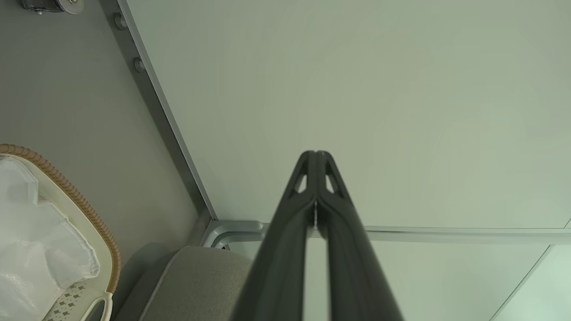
Operator: Which one is more in the foreground, pixel (443, 242) or pixel (471, 305)?
Robot: pixel (443, 242)
Operator: What is the depth value of pixel (470, 183) (cm)?
Robot: 66.9 cm
Operator: Depth to pixel (72, 41), please. Measure in cm.
Robot: 51.5 cm
